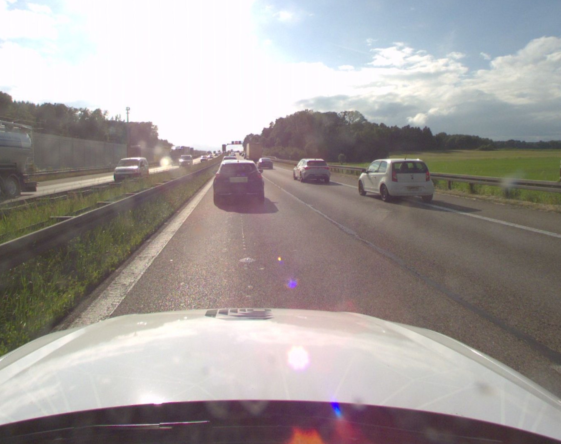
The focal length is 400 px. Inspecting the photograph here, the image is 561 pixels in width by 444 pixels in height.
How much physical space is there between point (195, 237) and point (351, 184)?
16.3 meters

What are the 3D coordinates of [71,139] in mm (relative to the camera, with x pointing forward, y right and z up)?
(58238, -32508, 12280)

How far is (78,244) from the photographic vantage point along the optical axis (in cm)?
542

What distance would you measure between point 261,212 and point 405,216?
12.2 ft

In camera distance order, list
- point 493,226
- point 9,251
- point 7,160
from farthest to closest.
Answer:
point 7,160 → point 493,226 → point 9,251

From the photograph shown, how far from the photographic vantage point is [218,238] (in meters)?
7.83

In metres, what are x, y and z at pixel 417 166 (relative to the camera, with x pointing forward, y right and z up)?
(14.47, 4.64, 1.93)

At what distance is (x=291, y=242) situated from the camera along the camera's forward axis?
7.40 meters

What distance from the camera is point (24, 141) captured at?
1894 cm

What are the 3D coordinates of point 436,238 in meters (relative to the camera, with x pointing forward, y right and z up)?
(8.04, 2.83, -0.25)

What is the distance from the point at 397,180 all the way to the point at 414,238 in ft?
20.2

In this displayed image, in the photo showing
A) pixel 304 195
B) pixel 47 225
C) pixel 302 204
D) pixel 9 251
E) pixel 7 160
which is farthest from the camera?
pixel 7 160

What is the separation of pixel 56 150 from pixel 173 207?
51095 mm

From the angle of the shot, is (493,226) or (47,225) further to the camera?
(493,226)

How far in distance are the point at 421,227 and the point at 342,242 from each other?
2.55 m

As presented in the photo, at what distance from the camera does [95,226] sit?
6.41 metres

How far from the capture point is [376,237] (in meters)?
8.02

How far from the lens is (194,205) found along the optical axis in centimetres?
1318

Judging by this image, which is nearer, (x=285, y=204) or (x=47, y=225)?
(x=47, y=225)

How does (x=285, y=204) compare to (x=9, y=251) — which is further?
(x=285, y=204)

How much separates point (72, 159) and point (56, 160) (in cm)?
576

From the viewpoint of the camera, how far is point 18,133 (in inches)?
735

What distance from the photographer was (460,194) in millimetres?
16277
